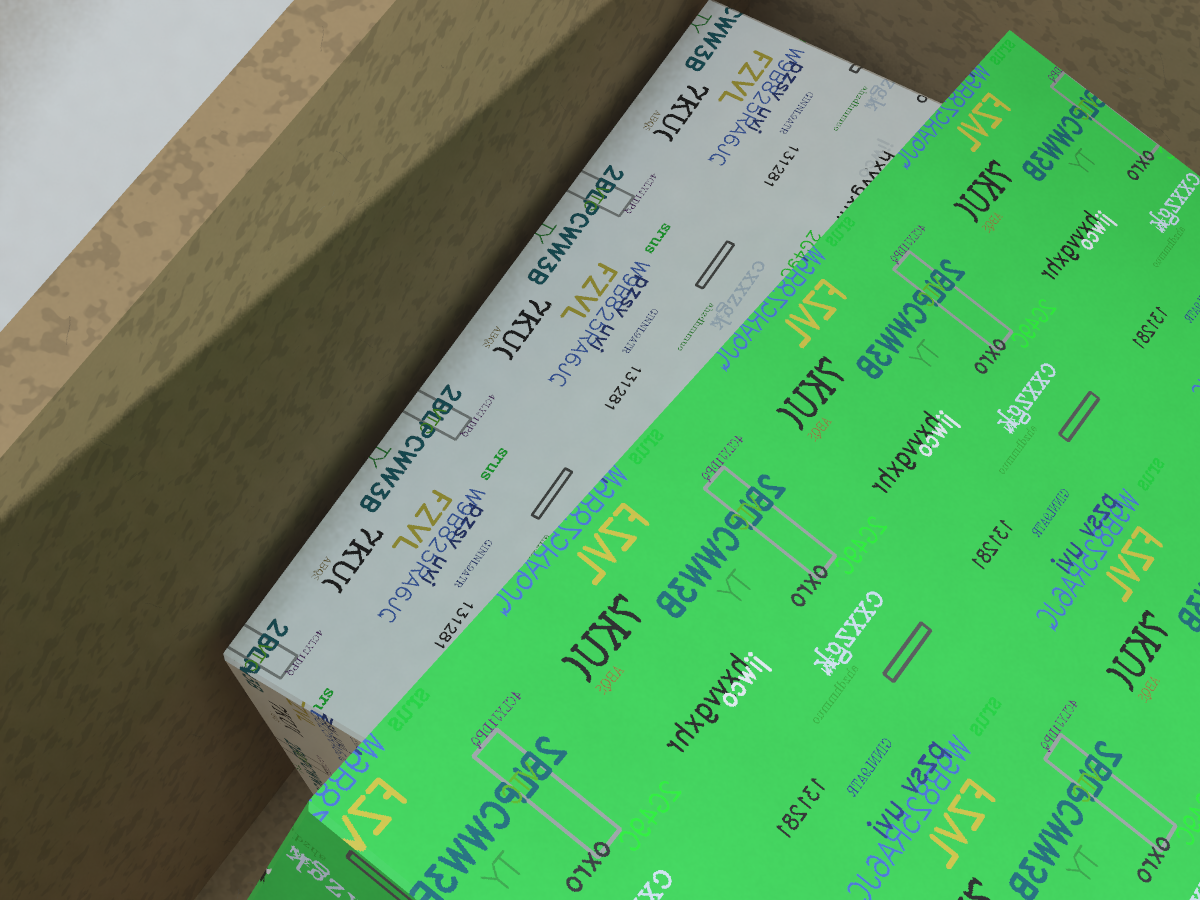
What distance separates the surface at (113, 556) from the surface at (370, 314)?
~3 inches.
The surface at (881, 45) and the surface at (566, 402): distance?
~5 inches.
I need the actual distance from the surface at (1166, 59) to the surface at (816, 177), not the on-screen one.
~3 inches.
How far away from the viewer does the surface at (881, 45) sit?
~23 inches.
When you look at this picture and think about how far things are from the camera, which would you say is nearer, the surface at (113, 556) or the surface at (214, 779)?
The surface at (113, 556).
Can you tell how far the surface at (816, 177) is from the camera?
~22 inches.
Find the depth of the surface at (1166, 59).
~21 inches.
